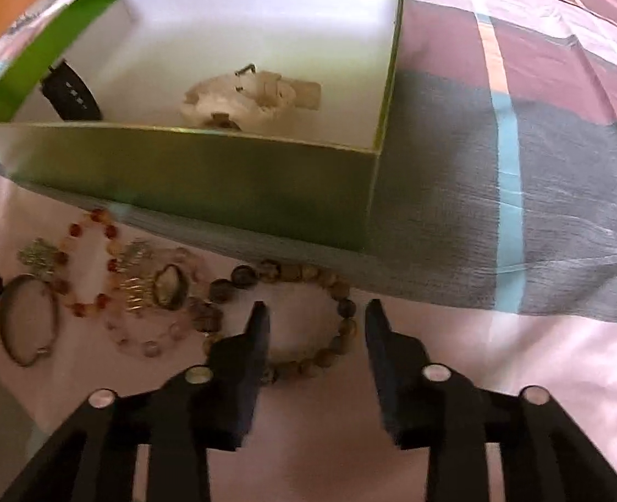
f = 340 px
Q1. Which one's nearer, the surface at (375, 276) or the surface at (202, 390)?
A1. The surface at (202, 390)

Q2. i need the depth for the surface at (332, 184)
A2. About 111 mm

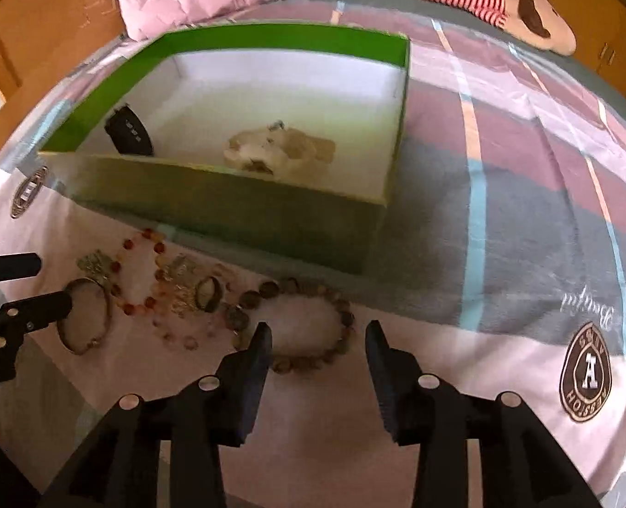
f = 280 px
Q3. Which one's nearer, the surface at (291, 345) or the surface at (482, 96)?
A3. The surface at (291, 345)

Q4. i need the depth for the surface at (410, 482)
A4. About 113 mm

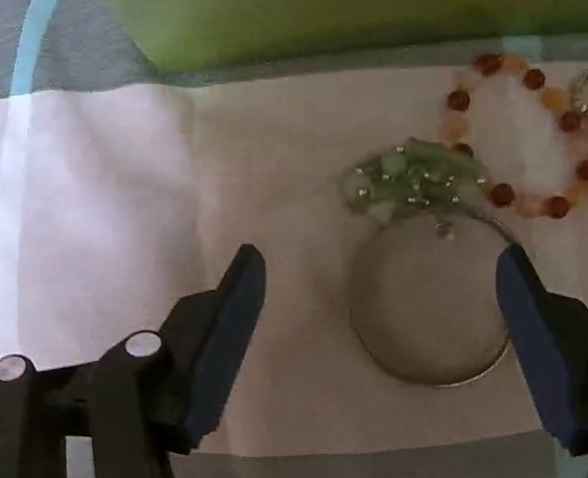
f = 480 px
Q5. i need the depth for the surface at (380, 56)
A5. About 162 mm

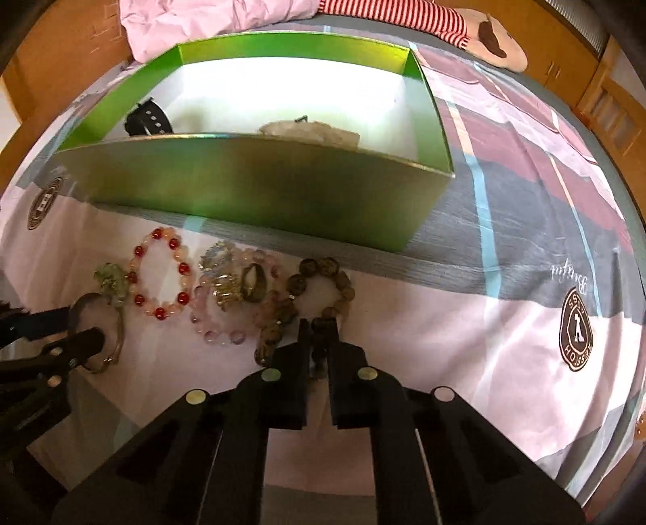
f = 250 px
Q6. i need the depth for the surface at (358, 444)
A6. About 106 mm

